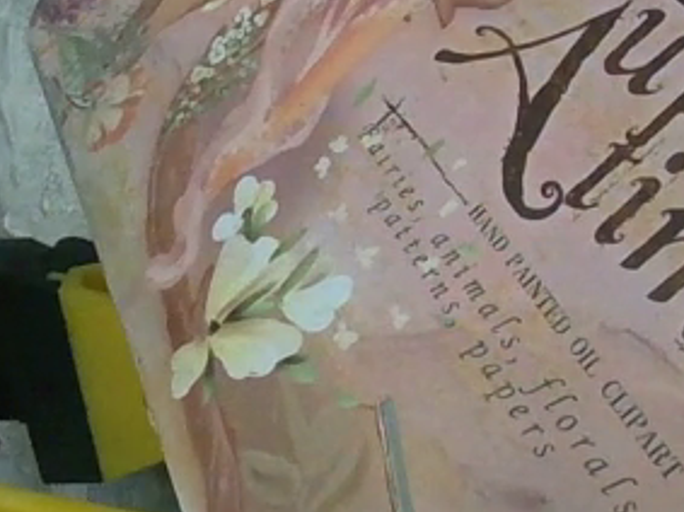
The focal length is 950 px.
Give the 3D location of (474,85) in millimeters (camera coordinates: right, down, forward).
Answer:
(19, -24, 134)

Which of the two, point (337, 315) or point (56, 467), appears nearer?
point (337, 315)

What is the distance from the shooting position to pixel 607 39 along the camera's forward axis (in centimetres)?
12.3

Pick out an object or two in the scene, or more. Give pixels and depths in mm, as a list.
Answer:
- key [400, 491]: 113 mm

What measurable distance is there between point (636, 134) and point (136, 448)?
0.163 meters

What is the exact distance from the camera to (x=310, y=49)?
0.158 metres

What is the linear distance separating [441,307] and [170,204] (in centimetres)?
6.1

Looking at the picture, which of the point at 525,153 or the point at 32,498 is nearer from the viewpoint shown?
the point at 525,153

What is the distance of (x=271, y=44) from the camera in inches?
6.50

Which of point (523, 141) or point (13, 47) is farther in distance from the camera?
point (13, 47)

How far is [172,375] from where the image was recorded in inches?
5.82

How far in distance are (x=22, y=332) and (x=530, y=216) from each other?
0.146 meters

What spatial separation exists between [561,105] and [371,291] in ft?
0.118

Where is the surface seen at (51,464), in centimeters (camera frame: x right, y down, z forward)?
(-7.3, 5.3, 24.4)

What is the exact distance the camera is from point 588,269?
0.366 feet

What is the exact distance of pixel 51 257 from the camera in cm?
23.1

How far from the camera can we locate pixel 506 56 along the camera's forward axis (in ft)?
0.433

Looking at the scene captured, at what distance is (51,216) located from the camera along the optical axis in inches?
13.94
